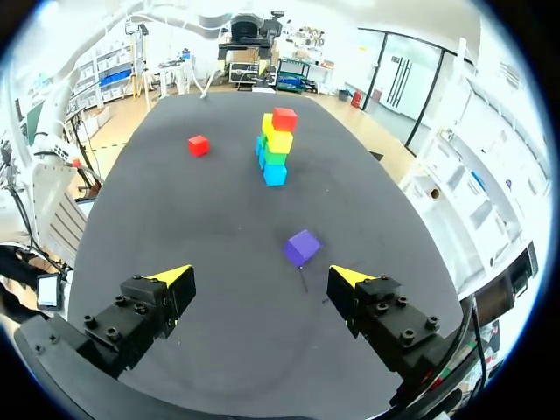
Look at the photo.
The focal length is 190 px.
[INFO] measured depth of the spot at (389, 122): 3.04 m
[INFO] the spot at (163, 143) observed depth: 0.37 m
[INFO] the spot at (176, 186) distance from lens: 0.28 m
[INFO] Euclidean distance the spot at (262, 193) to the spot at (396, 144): 3.47 m
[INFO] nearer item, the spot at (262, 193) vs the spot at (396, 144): the spot at (262, 193)
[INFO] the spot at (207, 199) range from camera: 0.27 m
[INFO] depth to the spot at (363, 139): 2.40 m
